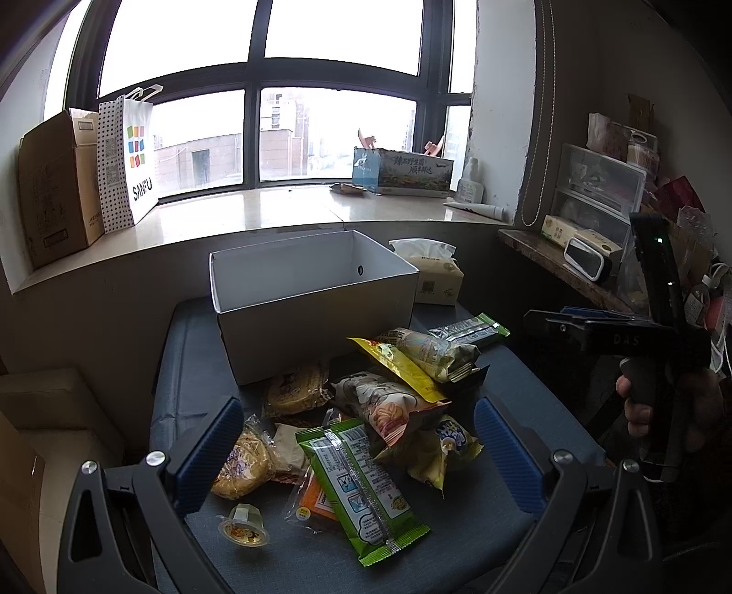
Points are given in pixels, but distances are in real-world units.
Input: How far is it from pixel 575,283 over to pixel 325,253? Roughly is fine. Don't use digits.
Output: Fifty-eight centimetres.
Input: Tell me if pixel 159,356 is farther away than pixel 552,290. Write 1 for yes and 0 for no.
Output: 0
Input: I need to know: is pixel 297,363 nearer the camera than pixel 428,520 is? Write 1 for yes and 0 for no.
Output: 0
